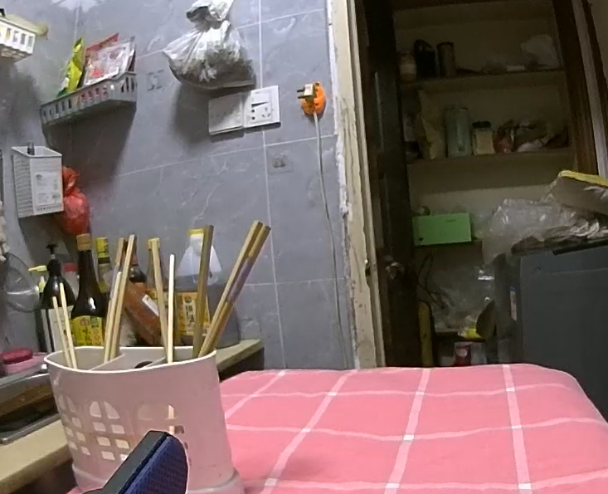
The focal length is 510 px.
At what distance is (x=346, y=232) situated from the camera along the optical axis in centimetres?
106.4

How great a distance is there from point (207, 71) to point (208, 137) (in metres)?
0.158

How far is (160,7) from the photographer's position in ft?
3.926

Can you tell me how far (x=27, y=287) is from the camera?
1104mm

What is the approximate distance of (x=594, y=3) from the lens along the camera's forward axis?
1732 millimetres

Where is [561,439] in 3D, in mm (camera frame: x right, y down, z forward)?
(230, 175, 398)

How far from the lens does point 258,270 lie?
1.121m

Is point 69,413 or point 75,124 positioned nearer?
point 69,413

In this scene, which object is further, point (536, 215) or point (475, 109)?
point (475, 109)

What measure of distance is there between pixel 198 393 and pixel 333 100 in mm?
822

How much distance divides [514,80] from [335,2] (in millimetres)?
1410

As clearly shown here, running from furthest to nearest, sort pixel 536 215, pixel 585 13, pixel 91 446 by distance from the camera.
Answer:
1. pixel 585 13
2. pixel 536 215
3. pixel 91 446

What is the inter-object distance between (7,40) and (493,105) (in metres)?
2.002

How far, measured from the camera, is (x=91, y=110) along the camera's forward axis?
117.8 cm

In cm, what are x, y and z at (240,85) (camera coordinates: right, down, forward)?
(-15.2, -36.2, 111.2)

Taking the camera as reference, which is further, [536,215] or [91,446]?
[536,215]

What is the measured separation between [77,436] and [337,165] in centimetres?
78.6

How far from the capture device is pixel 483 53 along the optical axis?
2190 mm

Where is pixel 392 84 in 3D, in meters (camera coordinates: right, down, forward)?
(0.321, -0.624, 1.860)

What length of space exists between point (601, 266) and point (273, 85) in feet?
3.208

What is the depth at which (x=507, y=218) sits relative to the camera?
4.651 ft

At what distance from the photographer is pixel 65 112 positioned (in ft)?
3.815

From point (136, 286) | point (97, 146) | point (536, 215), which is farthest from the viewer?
point (536, 215)
